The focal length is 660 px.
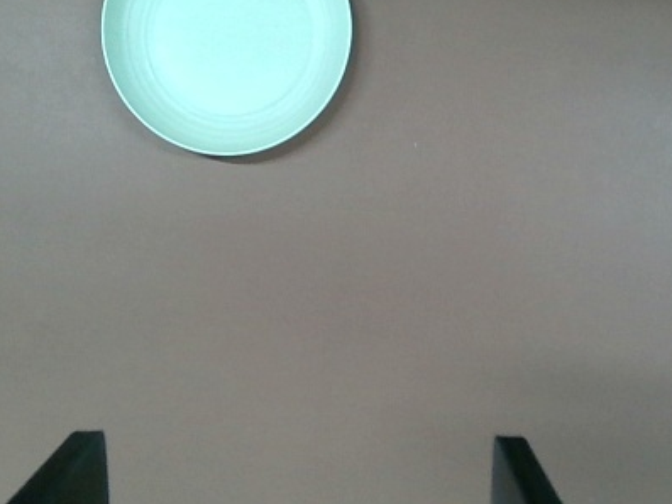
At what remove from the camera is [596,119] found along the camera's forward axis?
59.8cm

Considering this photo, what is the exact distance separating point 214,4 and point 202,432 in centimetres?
40.7

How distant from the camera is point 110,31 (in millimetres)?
590

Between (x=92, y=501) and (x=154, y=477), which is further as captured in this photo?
(x=154, y=477)

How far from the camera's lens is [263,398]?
25.20 inches

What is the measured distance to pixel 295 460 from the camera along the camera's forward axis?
0.646m

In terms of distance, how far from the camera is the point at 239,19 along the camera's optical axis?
597 mm

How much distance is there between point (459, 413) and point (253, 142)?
32.2 centimetres

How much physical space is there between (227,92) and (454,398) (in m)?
0.360

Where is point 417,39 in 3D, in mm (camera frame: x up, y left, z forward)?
(198, -76, 597)

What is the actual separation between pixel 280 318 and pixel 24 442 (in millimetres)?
280

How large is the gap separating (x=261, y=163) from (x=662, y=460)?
0.477m

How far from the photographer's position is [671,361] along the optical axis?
619 millimetres

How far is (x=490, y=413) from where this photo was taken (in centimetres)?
63.2

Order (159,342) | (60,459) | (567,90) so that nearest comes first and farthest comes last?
(60,459) → (567,90) → (159,342)

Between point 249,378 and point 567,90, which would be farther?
point 249,378

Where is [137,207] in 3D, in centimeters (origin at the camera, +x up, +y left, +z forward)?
(4.3, 18.8, 62.4)

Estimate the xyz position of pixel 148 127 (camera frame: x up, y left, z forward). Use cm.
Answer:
(11.4, 17.1, 59.4)

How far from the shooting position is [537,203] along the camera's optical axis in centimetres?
60.9

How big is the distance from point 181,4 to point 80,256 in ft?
0.844

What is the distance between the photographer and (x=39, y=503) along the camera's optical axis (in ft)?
0.401

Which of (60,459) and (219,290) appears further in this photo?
(219,290)

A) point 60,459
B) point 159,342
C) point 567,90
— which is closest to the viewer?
point 60,459
